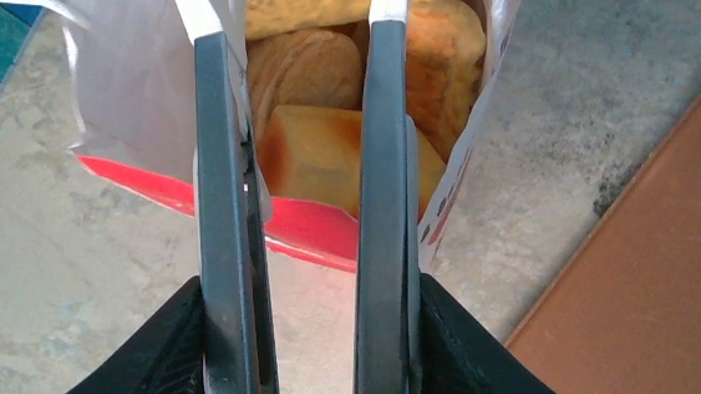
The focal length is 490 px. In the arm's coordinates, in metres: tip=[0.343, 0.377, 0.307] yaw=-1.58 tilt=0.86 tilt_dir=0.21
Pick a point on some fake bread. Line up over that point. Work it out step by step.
Fake bread: pixel (328, 61)
Going straight down, the gripper lands at: (409, 309)
Offset right in the picture ≈ -0.026 m
Offset up in the picture ≈ 0.131 m
Picture right, in the arm's axes = (cos(yaw), sin(yaw)) = (cos(-1.58), sin(-1.58)) = (-0.009, -1.000)
Picture up, in the arm's axes = (-sin(yaw), cos(yaw)) = (1.000, -0.009)
Move = offset right * picture right + offset up * picture up = -0.026 * (-0.009, -1.000) + 0.131 * (1.000, -0.009) = (0.131, 0.025) m
Target = tip + move = (0.343, 0.377) + (0.131, 0.025) = (0.474, 0.402) m
Distance to move = sqrt(0.131^2 + 0.025^2) = 0.133 m
Lined up already (within 0.02 m)? 0.133 >= 0.02, so no
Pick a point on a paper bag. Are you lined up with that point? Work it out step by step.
Paper bag: pixel (128, 99)
Going straight down, the gripper lands at: (409, 309)
Offset right in the picture ≈ -0.090 m
Offset up in the picture ≈ 0.078 m
Picture right, in the arm's axes = (cos(yaw), sin(yaw)) = (cos(-1.58), sin(-1.58)) = (-0.009, -1.000)
Picture up, in the arm's axes = (-sin(yaw), cos(yaw)) = (1.000, -0.009)
Move = offset right * picture right + offset up * picture up = -0.090 * (-0.009, -1.000) + 0.078 * (1.000, -0.009) = (0.079, 0.089) m
Target = tip + move = (0.343, 0.377) + (0.079, 0.089) = (0.422, 0.466) m
Distance to move = sqrt(0.079^2 + 0.089^2) = 0.119 m
Lined up (within 0.02 m)? 0.119 >= 0.02, so no
